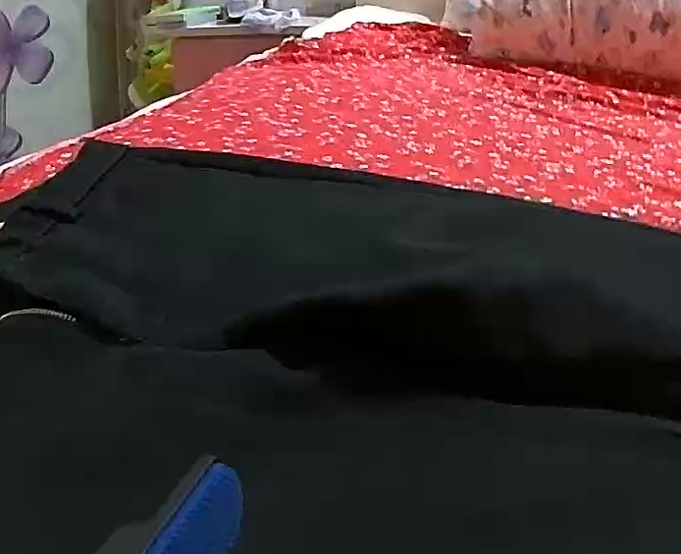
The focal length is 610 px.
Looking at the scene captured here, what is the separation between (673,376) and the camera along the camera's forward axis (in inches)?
8.55

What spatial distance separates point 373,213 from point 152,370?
18.1 centimetres

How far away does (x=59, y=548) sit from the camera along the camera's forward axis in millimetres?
157

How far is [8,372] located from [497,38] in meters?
0.943

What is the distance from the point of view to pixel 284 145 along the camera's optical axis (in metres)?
0.555

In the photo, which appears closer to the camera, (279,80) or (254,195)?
(254,195)

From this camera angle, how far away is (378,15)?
1.466 metres

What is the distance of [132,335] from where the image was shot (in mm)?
258

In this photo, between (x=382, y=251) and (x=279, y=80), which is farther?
(x=279, y=80)

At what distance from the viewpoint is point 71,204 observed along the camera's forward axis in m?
0.388

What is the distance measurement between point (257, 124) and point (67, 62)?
1.470 meters

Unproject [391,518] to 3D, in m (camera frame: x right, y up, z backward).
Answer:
(0.013, -0.074, -0.176)

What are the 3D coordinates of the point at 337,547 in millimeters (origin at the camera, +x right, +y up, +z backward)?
(-4, -79, -166)

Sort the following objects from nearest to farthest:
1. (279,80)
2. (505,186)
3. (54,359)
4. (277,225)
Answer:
(54,359), (277,225), (505,186), (279,80)

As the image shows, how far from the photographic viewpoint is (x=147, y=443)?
0.658 ft

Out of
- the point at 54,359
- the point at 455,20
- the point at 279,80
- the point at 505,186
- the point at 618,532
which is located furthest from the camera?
the point at 455,20

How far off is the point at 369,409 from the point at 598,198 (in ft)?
1.064

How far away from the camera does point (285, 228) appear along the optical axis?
1.150ft

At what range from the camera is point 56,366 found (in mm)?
239

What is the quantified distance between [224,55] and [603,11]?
1.021 m

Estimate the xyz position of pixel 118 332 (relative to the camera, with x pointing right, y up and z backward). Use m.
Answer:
(-0.102, -0.024, -0.261)

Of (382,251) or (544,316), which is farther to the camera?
(382,251)

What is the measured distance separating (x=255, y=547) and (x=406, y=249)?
14.8 cm
